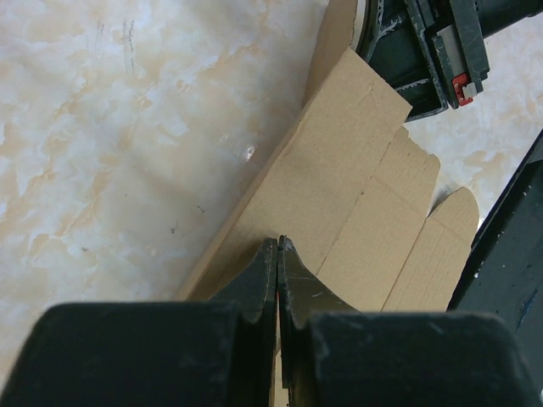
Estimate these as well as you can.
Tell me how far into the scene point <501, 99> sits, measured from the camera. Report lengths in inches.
~12.9in
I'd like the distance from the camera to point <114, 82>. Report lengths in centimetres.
~22.1cm
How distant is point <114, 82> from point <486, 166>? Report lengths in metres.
~0.325m
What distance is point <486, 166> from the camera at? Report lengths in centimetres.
~31.1cm
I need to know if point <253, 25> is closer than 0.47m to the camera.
yes
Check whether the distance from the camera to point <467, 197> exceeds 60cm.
no
